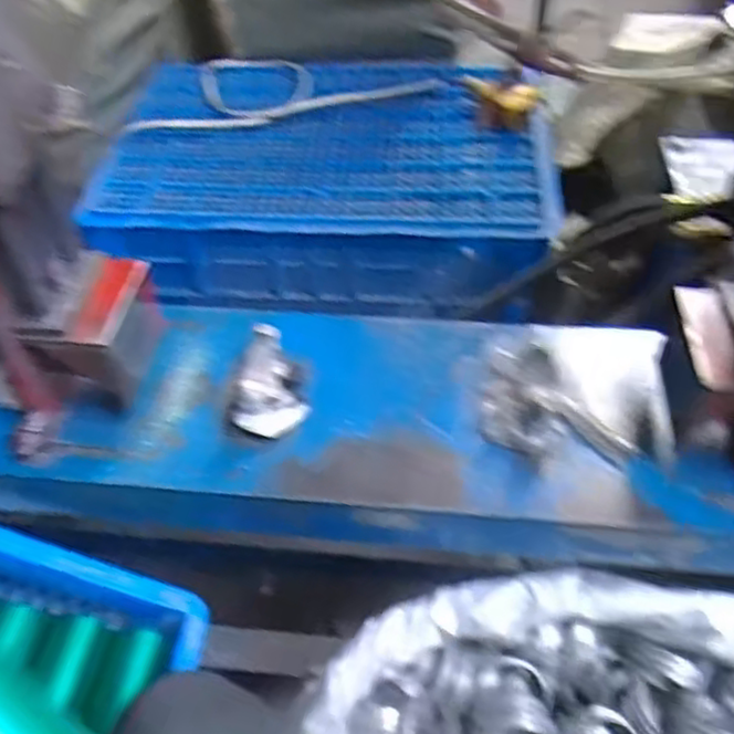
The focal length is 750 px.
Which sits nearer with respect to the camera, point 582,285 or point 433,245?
point 582,285

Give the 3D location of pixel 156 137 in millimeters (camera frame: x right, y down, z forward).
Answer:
(-304, -331, 1083)

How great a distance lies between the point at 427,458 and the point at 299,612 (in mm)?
532

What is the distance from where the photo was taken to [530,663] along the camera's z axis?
23.27 inches

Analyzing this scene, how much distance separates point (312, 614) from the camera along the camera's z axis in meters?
1.012

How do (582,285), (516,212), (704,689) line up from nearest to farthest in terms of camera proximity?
(704,689) → (582,285) → (516,212)

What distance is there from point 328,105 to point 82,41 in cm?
39.1

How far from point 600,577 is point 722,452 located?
0.441ft

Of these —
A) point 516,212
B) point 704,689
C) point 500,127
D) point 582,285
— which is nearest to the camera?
point 704,689

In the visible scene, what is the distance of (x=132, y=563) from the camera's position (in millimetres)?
1037

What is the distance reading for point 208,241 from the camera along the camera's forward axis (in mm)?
1016

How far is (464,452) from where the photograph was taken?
574 millimetres

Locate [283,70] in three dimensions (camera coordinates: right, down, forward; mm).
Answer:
(-133, -474, 1198)

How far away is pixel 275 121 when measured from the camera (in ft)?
3.714

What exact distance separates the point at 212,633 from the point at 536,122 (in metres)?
0.825

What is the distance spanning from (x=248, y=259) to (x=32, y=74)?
0.565m

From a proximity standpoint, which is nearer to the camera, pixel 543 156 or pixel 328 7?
pixel 543 156

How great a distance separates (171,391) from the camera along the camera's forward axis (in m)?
0.625

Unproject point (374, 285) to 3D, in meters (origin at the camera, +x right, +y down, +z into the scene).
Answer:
(0.010, -0.114, 1.052)

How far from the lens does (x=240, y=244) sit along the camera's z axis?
39.67 inches

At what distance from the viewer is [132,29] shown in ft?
3.216

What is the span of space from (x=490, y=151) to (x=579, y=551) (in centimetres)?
65.8
